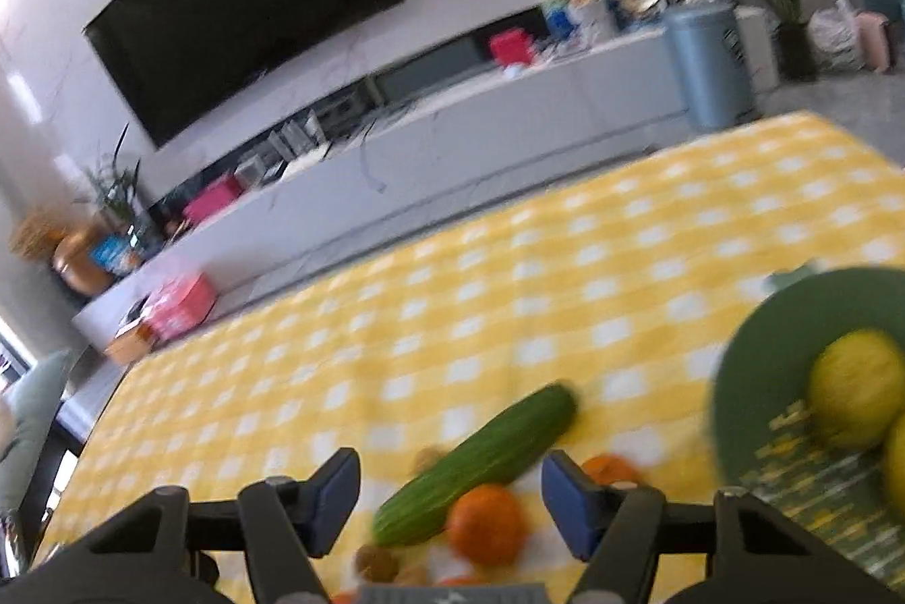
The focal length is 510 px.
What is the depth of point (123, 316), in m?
2.113
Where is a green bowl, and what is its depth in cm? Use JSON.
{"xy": [846, 295], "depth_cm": 21.6}
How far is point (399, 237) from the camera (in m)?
1.665
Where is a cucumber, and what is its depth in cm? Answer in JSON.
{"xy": [520, 434], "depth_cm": 30.8}
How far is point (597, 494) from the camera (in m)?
0.099
